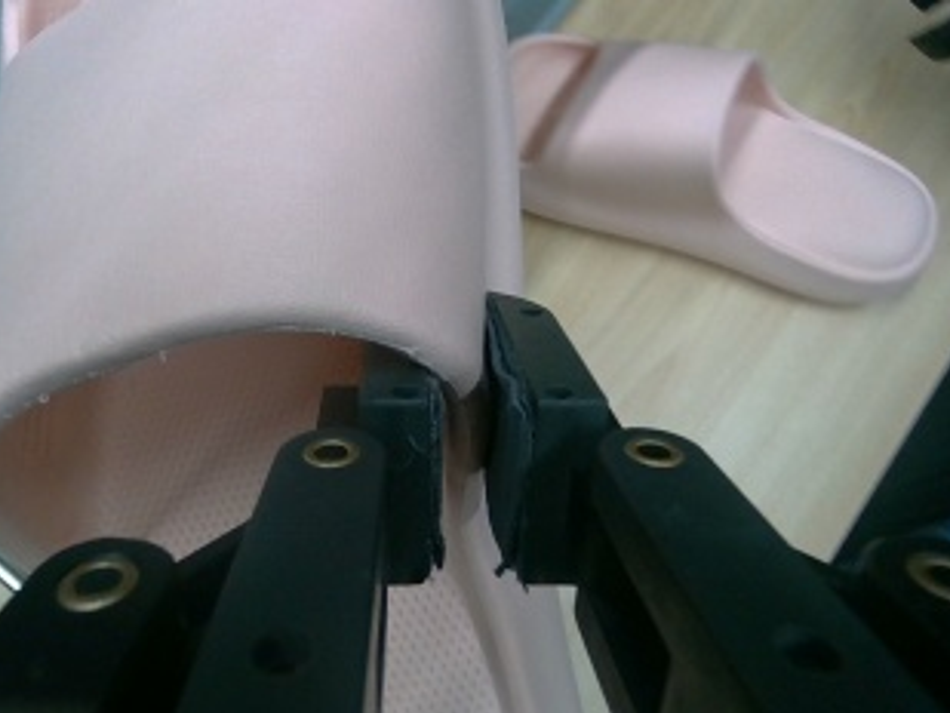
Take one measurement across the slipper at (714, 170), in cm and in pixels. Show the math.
True span ~ 9.7 cm
Endpoints: (689, 253), (749, 57)
Span in pixels = sqrt((749 - 689)**2 + (253 - 57)**2) = 205 px
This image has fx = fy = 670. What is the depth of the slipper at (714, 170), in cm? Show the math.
Depth = focal length * true span / span in pixels = 670 * 9.7 / 205 = 31.7 cm
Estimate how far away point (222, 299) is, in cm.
9.1
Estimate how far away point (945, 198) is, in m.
0.38
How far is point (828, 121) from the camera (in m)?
0.39
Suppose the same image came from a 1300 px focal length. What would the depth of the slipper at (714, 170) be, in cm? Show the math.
Depth = focal length * true span / span in pixels = 1300 * 9.7 / 205 = 61.5 cm
